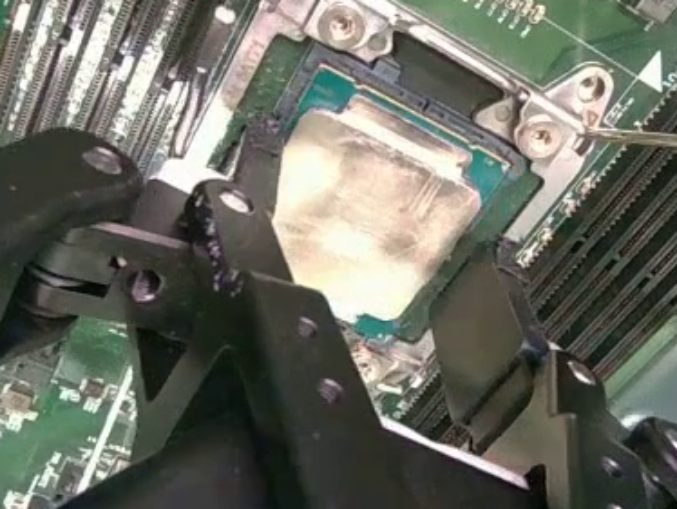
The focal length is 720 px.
what is distance between point <591, 462> and the cpu @ <373, 212>
Use millimetres.
The straight-line distance between point <591, 462> and the cpu @ <373, 212> is 73 millimeters.
Between the cpu @ <373, 212> and point <42, 421>, which is at greater depth?
Between the cpu @ <373, 212> and point <42, 421>, the object deeper in the scene is point <42, 421>.
I'm trying to figure out if point <216, 73> or point <104, 256> is closer to the camera. Which?
Of point <216, 73> and point <104, 256>, the one in front from the camera's view is point <104, 256>.
